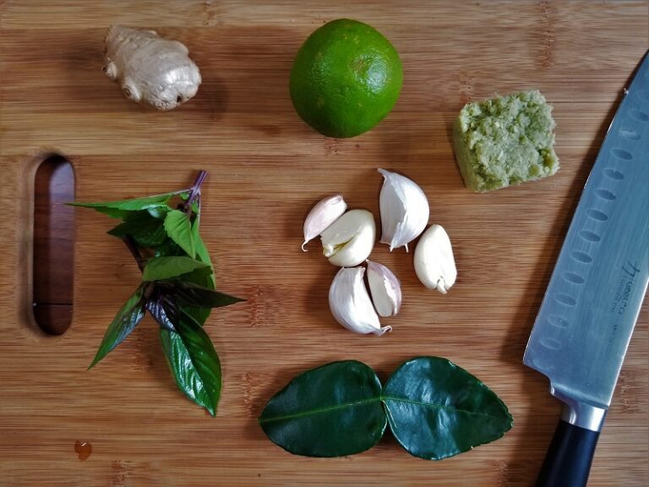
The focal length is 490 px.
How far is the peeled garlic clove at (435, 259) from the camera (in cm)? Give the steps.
Endpoints: (429, 225), (445, 294)
Physical size ≈ 3.5 cm
Size in pixels = √((445 − 429)² + (294 − 225)²) = 71 px
Distance = focal length × physical size ÷ size in pixels = 490 × 3.5 ÷ 71 = 24.2 cm
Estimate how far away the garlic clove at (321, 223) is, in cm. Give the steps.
Endpoints: (345, 202), (300, 248)
Physical size ≈ 3.3 cm
Size in pixels = √((345 − 300)² + (248 − 202)²) = 64 px
Distance = focal length × physical size ÷ size in pixels = 490 × 3.3 ÷ 64 = 25.3 cm
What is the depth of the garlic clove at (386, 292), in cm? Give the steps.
Endpoints: (376, 262), (387, 317)
Physical size ≈ 2.8 cm
Size in pixels = √((387 − 376)² + (317 − 262)²) = 56 px
Distance = focal length × physical size ÷ size in pixels = 490 × 2.8 ÷ 56 = 24.5 cm
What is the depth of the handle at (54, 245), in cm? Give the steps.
Endpoints: (55, 155), (51, 335)
Physical size ≈ 9.6 cm
Size in pixels = √((55 − 51)² + (335 − 155)²) = 180 px
Distance = focal length × physical size ÷ size in pixels = 490 × 9.6 ÷ 180 = 26.1 cm
